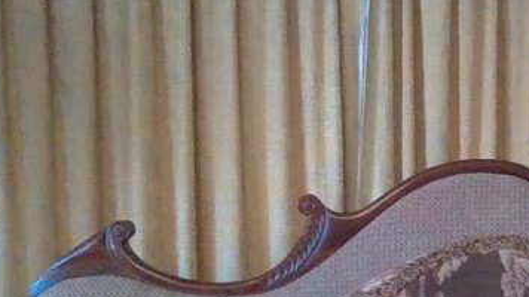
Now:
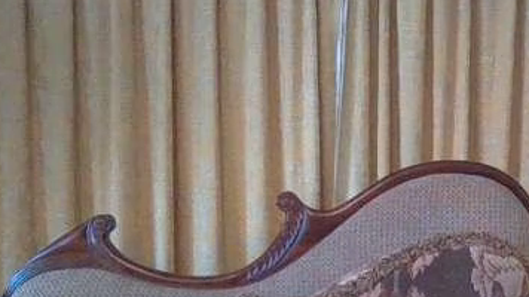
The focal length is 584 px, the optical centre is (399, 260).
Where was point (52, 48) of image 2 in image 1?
[73, 52]
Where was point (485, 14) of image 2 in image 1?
[512, 6]
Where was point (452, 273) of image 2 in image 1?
[481, 279]
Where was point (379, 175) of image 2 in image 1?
[404, 176]
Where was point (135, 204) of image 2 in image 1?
[158, 208]
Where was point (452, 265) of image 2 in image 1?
[481, 270]
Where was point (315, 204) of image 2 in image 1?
[338, 206]
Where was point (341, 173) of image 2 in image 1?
[364, 174]
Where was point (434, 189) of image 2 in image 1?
[461, 189]
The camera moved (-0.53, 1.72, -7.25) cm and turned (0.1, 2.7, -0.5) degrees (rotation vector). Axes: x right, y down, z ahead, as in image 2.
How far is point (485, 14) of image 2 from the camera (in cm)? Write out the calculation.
Same point in image 1: (512, 6)
Lens distortion: small
Without the rotation = (512, 6) rotated by (-0.1, -2.7, 0.5) degrees = (486, 10)
Shift in y = 10 - 14 = -4 px, too small to triangulate
Estimated depth: about 229.9 cm
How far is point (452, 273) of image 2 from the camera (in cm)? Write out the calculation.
Same point in image 1: (481, 279)
Lens distortion: small
Without the rotation = (481, 279) rotated by (-0.1, -2.7, 0.5) degrees = (453, 281)
Shift in y = 281 - 273 = 8 px, too small to triangulate
Estimated depth: about 154.7 cm
